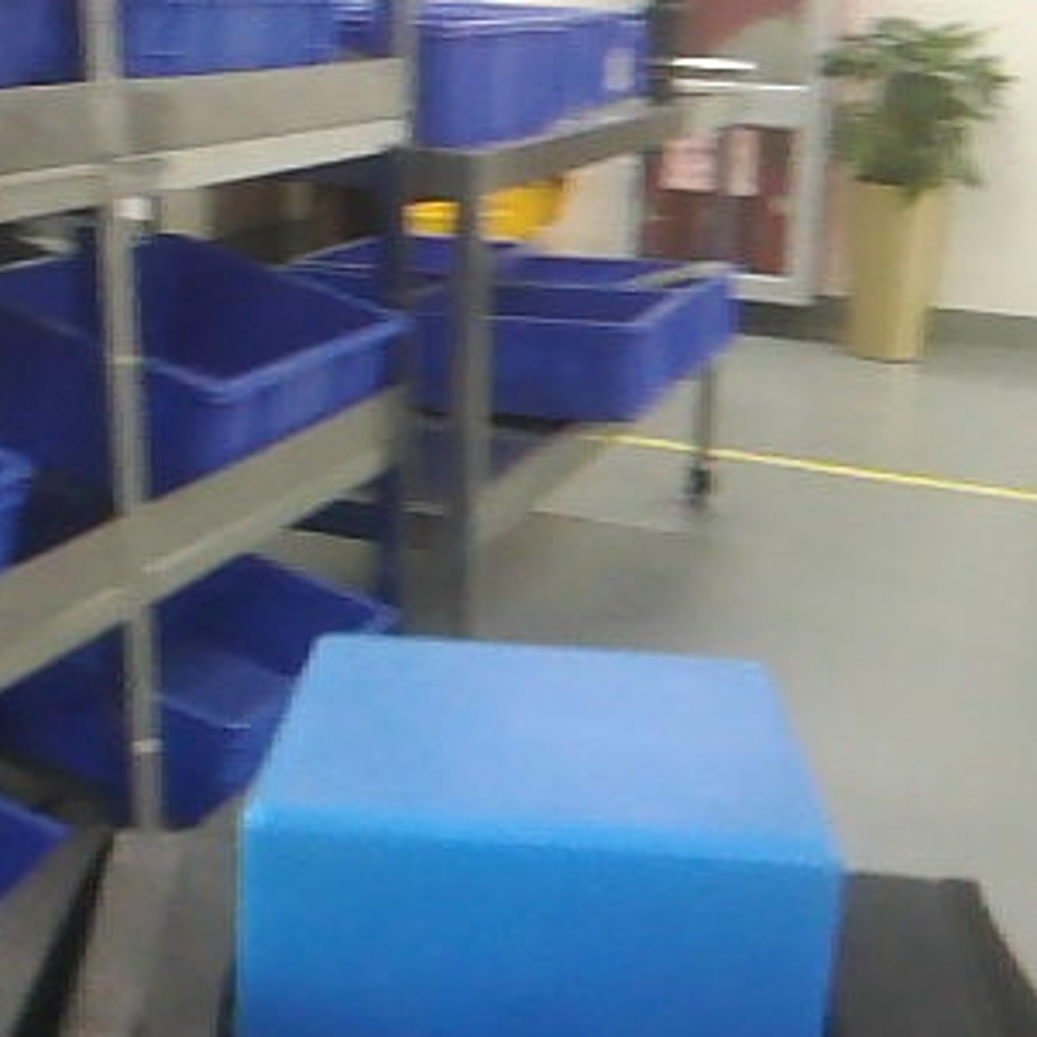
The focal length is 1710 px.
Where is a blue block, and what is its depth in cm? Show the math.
Position in the image: (544, 867)
Edge pixels: (242, 977), (825, 1014)
Span in pixels = √((825 − 242)² + (1014 − 977)²) = 584 px
Actual span ≈ 3.3 cm
Depth = focal length × actual span / span in pixels = 1710 × 3.3 / 584 = 9.7 cm
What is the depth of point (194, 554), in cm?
186.5
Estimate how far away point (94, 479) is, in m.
1.80
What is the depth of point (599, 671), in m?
0.12
